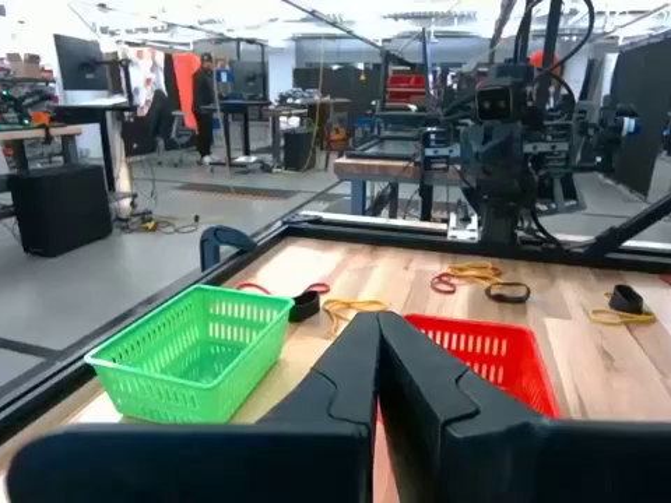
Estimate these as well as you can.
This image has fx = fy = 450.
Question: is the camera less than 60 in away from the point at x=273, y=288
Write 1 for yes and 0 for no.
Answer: 1

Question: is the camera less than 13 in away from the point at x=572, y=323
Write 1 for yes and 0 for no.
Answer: 0

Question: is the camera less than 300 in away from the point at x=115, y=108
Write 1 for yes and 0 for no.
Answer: 1

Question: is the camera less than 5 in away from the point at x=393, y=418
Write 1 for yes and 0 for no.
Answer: 1

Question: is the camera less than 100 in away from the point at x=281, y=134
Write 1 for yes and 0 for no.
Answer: 0

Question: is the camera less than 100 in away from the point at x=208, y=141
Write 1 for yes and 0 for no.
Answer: 0

